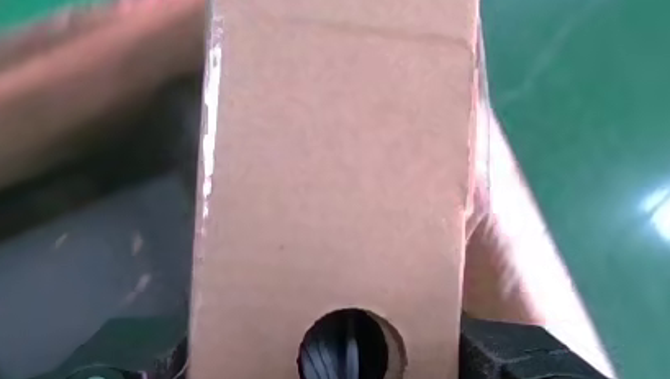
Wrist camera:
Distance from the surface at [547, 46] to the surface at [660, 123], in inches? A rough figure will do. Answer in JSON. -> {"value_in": 5}
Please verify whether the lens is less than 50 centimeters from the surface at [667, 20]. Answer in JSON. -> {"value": false}
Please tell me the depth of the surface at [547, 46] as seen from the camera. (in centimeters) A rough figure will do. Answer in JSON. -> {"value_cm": 68}
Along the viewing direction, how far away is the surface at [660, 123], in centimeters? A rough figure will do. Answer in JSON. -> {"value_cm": 71}
